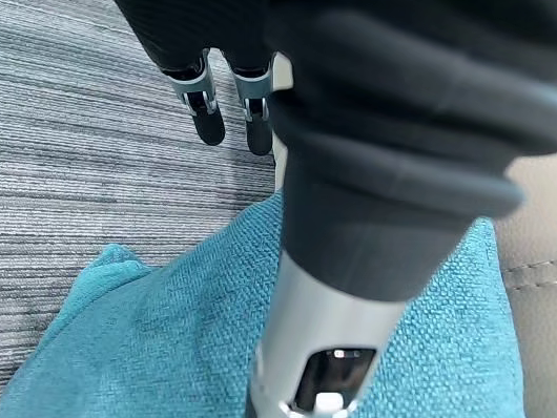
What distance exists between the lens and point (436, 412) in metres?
0.09

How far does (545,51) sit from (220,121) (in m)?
0.18

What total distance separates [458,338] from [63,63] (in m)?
0.58

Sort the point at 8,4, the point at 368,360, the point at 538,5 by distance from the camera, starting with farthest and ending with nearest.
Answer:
the point at 8,4, the point at 368,360, the point at 538,5

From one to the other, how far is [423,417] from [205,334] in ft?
0.22

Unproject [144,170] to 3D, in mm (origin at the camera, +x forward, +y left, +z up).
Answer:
(465, 188, 54)

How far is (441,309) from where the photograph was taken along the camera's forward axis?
0.323 feet

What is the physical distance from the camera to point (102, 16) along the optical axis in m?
0.55

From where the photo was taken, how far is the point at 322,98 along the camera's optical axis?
0.05 metres

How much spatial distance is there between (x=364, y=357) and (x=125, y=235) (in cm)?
41.3

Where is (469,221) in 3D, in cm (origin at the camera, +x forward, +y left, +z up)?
(5.5, -3.2, -0.2)

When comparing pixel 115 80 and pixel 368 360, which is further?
pixel 115 80

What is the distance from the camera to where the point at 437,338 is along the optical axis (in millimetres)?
94

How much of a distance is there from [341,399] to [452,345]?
0.145 feet

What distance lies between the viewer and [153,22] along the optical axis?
0.290ft

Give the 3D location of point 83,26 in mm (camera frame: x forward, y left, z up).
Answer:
(522, 303, 284)

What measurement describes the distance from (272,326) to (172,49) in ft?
0.29

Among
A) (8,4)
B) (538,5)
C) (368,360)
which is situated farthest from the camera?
(8,4)

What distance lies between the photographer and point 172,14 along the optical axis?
0.09 metres

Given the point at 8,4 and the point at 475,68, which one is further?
the point at 8,4

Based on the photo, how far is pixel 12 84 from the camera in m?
0.44

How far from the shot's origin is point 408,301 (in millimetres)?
62

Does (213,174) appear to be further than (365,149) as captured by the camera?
Yes
